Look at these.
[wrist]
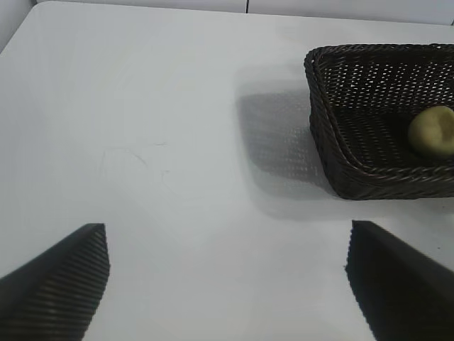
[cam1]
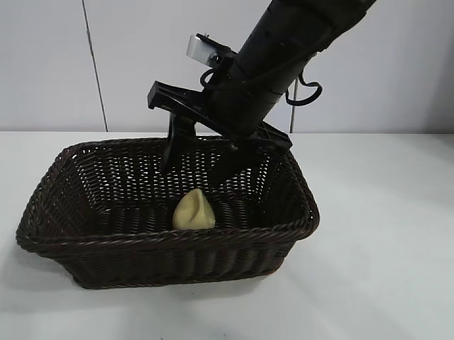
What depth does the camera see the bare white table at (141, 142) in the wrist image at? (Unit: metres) Roughly 0.468 m.
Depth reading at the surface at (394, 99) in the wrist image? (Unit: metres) 0.516 m, roughly.
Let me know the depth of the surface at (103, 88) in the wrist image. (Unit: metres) It's 0.526 m away.
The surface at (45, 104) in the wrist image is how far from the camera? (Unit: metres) It's 0.496 m away.
